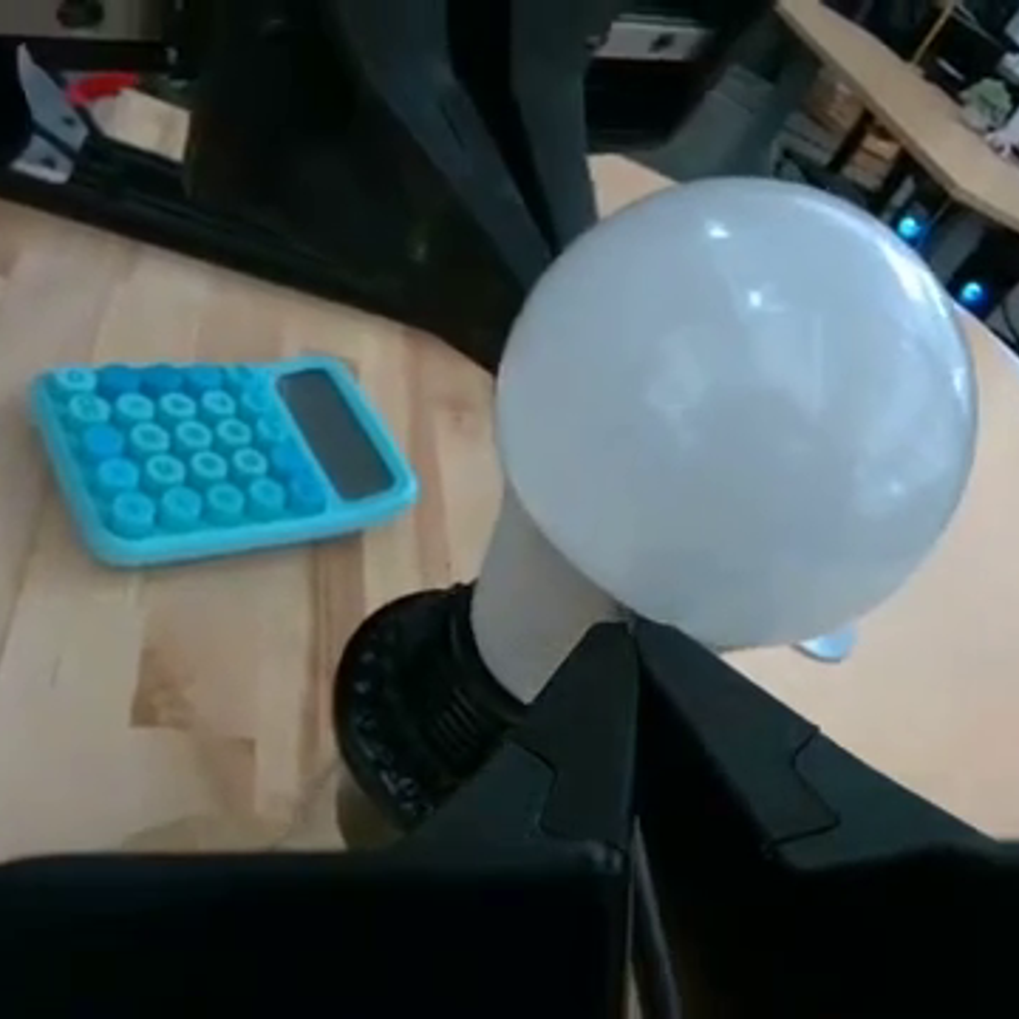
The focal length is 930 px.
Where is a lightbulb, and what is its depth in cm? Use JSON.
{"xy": [734, 397], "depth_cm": 10.5}
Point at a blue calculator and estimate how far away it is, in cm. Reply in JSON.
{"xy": [219, 457], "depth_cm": 41.5}
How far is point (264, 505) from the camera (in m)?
0.412
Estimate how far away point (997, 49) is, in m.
3.366
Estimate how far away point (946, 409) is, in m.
0.110
